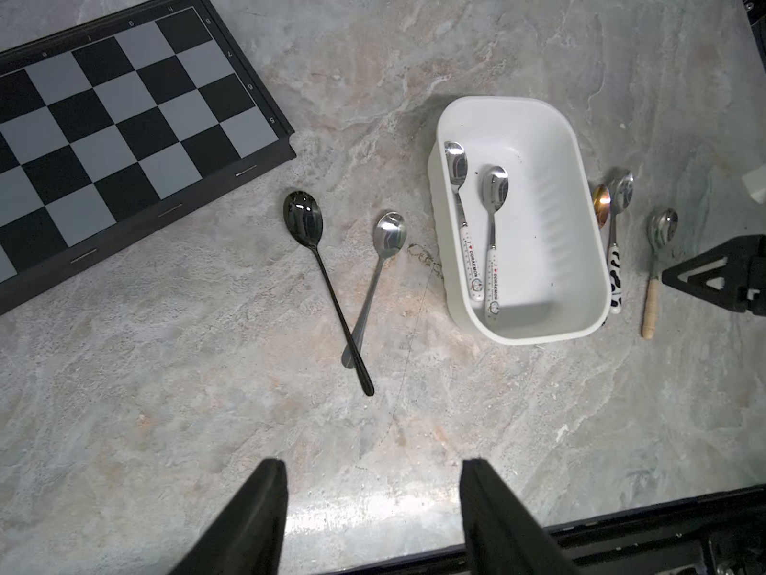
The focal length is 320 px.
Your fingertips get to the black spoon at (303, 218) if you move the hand seventy-one millimetres left, three millimetres up and two hundred sixty millimetres forward.
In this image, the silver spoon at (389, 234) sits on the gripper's right.
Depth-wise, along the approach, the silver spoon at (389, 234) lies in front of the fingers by two hundred sixty-four millimetres.
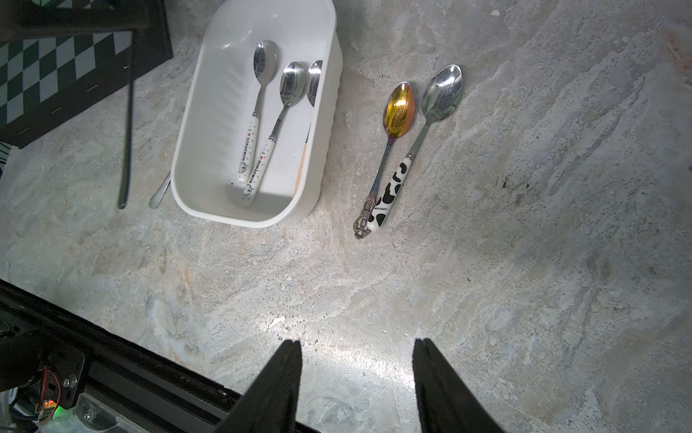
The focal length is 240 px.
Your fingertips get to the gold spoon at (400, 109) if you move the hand fifty-one millimetres right, sixty-six millimetres up and two hundred eleven millimetres forward.
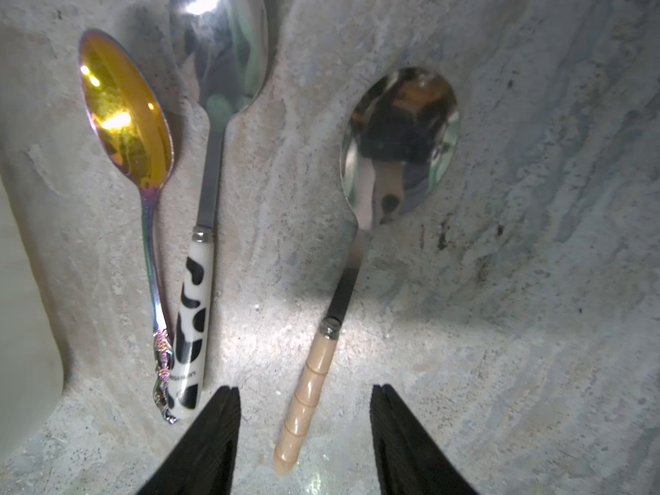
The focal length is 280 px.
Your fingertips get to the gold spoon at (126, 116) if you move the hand sixty-one millimetres left, eighty millimetres up and forty-four millimetres forward.
